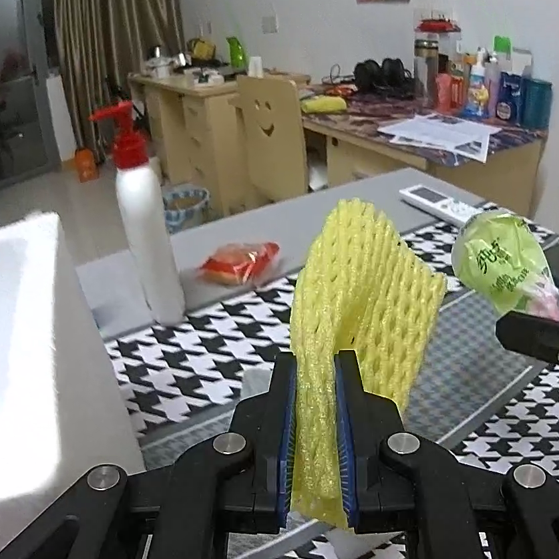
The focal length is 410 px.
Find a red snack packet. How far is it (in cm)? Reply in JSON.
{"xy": [241, 260], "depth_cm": 41.6}
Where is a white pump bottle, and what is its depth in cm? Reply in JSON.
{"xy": [144, 227], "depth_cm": 31.0}
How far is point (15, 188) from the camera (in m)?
2.927
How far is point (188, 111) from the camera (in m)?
1.903
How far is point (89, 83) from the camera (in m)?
2.932
